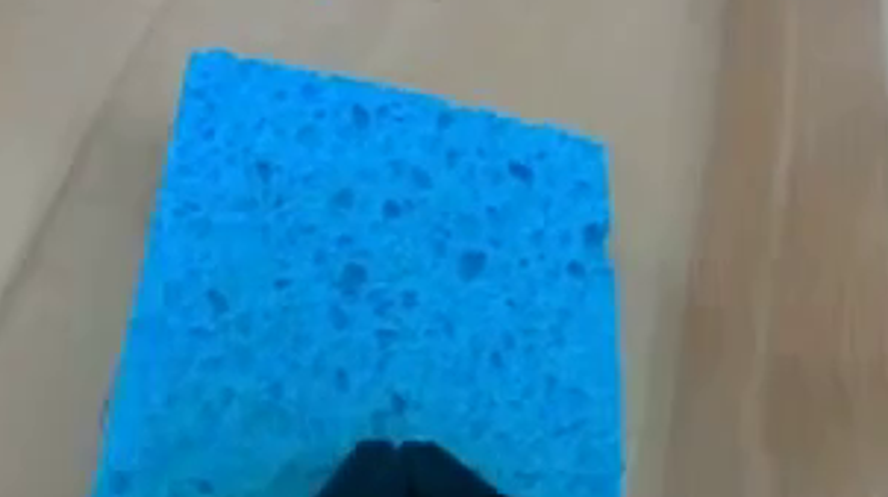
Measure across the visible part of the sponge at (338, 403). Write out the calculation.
Real size ≈ 6.3 cm
Edge pixels: (119, 359), (621, 460)
Size in pixels = √((621 - 119)² + (460 - 359)²) = 512 px
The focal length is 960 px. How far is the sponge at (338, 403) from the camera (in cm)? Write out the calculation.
Depth = focal length × real size / size in pixels = 960 × 6.3 / 512 = 11.8 cm
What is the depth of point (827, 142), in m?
0.175
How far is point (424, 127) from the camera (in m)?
0.136
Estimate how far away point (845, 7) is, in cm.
19.8
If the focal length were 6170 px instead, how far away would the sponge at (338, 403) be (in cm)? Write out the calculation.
Depth = focal length × real size / size in pixels = 6170 × 6.3 / 512 = 75.9 cm
